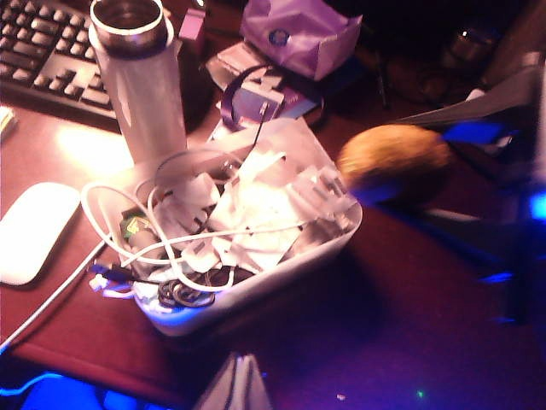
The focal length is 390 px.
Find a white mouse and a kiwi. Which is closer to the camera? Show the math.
White mouse: pixel (35, 230), depth ≈ 39.6 cm
Kiwi: pixel (392, 161), depth ≈ 23.4 cm
Compare the depths: 23.4 < 39.6
Closer: kiwi
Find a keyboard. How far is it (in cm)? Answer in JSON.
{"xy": [43, 48], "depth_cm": 49.1}
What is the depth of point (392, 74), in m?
0.60
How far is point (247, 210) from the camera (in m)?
0.37
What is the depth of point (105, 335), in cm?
37.2
